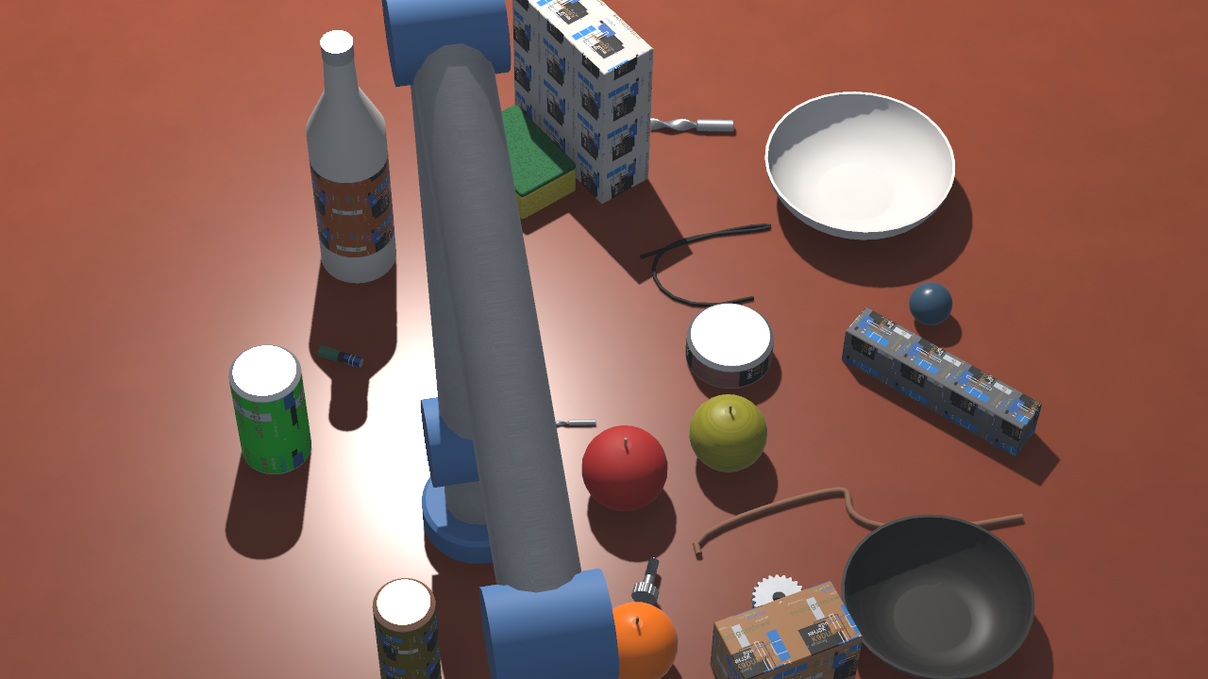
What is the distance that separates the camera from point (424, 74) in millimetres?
1795

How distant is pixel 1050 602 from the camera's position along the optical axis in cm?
219.6

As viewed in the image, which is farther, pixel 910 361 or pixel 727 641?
pixel 910 361

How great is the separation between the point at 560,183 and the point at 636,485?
1.328 ft

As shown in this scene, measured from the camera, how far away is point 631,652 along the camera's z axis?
208.8 cm

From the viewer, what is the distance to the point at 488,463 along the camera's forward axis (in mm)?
1726

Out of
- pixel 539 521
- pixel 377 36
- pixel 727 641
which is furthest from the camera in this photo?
pixel 377 36

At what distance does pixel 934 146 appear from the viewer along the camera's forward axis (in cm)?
249.5

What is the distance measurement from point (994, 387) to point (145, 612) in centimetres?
81.7

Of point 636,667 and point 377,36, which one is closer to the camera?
point 636,667

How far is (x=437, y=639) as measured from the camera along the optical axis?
2.071 m

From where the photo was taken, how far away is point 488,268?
1750 mm

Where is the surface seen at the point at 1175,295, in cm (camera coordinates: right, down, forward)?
(57.4, -4.4, 242.2)

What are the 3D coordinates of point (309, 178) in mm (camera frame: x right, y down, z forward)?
(-306, -167, 2505)

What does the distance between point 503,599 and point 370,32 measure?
1097mm

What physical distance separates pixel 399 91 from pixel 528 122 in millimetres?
168

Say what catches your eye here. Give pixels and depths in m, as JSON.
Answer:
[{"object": "box", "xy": [789, 639], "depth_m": 2.084}, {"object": "can", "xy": [729, 345], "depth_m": 2.330}]

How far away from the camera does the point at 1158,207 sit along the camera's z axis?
249.5 cm
